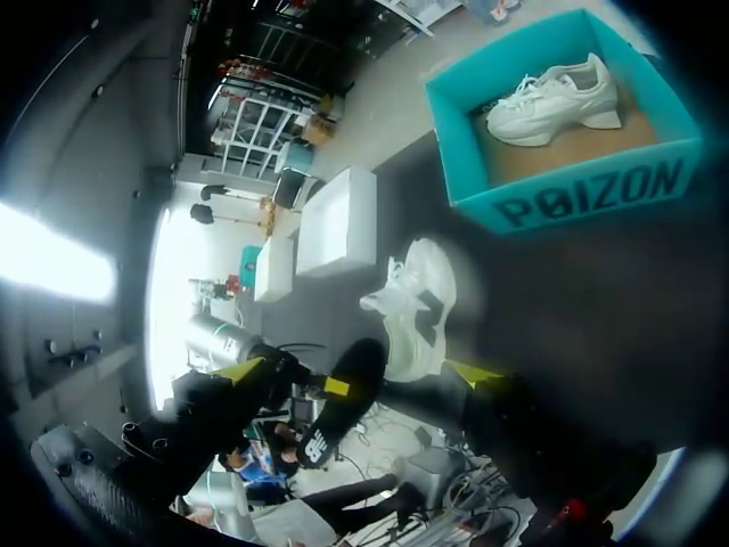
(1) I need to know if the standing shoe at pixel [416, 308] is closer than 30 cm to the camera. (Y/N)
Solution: N.
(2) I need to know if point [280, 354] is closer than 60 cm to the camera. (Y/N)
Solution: Y.
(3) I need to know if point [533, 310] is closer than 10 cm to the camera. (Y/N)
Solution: N.
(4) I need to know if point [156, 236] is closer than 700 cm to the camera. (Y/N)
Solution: Y.
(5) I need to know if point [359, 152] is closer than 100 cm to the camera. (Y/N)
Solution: N.
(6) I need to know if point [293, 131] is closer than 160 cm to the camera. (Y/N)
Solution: N.
